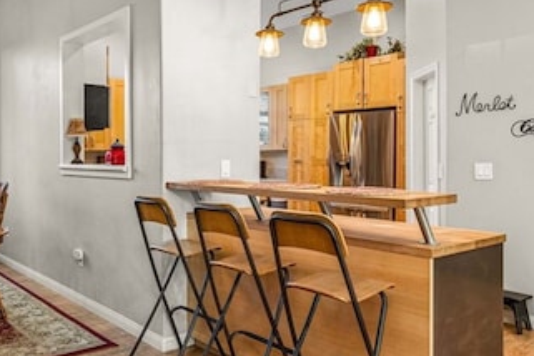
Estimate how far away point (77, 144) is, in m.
4.703
